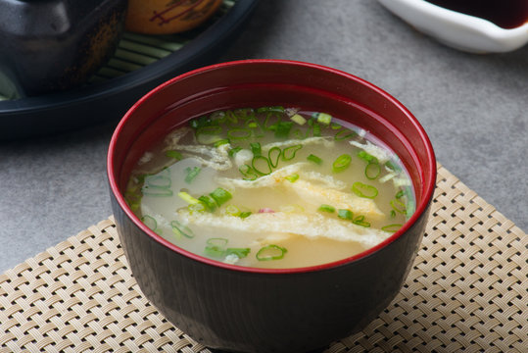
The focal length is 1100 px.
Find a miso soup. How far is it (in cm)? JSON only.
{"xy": [270, 187], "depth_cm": 38.2}
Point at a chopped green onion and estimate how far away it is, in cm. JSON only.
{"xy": [271, 253], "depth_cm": 35.9}
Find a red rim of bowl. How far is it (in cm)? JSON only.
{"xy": [271, 271], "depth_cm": 32.7}
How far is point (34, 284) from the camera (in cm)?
41.7
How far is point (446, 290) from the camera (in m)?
0.417
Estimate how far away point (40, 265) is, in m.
0.424
